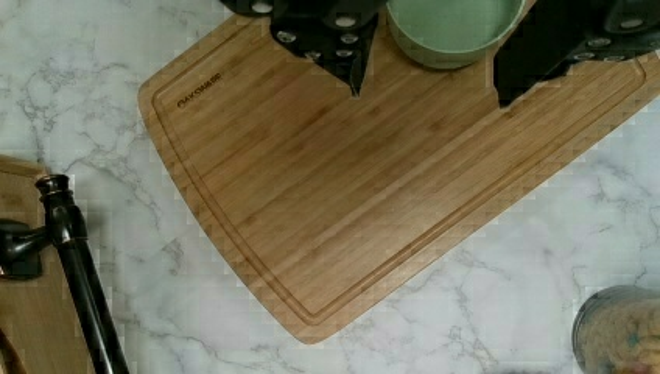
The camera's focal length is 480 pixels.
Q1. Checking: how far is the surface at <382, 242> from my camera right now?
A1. 0.428 meters.

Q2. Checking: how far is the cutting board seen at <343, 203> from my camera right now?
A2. 0.434 meters.

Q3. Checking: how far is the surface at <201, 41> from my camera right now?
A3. 0.473 meters.

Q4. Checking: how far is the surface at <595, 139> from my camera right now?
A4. 0.430 meters.

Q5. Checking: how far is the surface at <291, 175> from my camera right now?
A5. 0.441 meters.

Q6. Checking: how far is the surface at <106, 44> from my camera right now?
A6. 0.485 meters.

